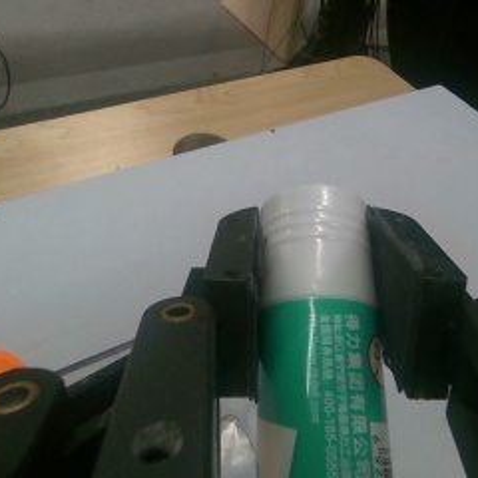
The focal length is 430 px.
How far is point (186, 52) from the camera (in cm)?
172.7
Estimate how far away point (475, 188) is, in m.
0.33
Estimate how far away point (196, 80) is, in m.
1.59
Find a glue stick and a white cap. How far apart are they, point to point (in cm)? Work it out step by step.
Glue stick: at (323, 431), depth ≈ 7.5 cm
White cap: at (317, 255), depth ≈ 9.3 cm
Gap in the image plane ≈ 3.0 cm
Depth gap = 9.3 - 7.5 = 1.8 cm
Total distance = √(gap in the image plane² + depth gap²) = √(3.0² + 1.8²) = 3.5 cm
